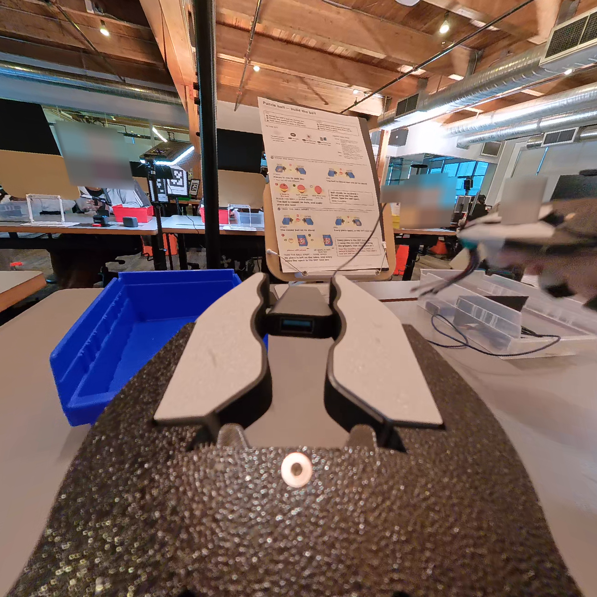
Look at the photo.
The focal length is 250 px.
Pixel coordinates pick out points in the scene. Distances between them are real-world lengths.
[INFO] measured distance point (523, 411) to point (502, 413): 3 cm
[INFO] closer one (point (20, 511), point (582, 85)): point (20, 511)
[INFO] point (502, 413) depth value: 35 cm
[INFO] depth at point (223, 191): 165 cm
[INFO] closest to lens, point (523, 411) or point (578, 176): point (523, 411)
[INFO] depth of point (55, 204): 155 cm
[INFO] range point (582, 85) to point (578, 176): 157 cm
